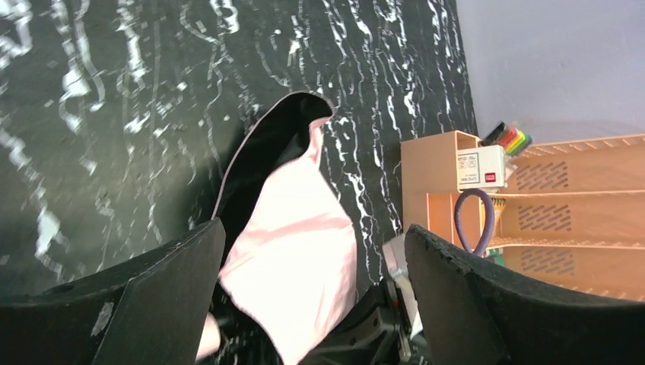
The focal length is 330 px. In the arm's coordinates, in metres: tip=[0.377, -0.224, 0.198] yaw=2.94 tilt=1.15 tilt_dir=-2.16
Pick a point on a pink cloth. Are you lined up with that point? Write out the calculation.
Pink cloth: pixel (287, 273)
Spot straight below the gripper: (177, 225)
Error right in the picture: about 0.063 m
Error up in the picture: about -0.037 m
Picture right, in the arm's axes = (cos(yaw), sin(yaw)) = (cos(2.94), sin(2.94)) = (-0.980, 0.200)
Picture up, in the arm's axes = (-sin(yaw), cos(yaw)) = (-0.200, -0.980)
Move = error right * picture right + error up * picture up = 0.063 * (-0.980, 0.200) + (-0.037) * (-0.200, -0.980) = (-0.054, 0.049) m
Target = tip + move = (0.377, -0.224) + (-0.054, 0.049) = (0.323, -0.175) m
Distance to move = sqrt((-0.054)^2 + 0.049^2) = 0.073 m
Lined up (within 0.02 m)? 0.073 >= 0.02, so no
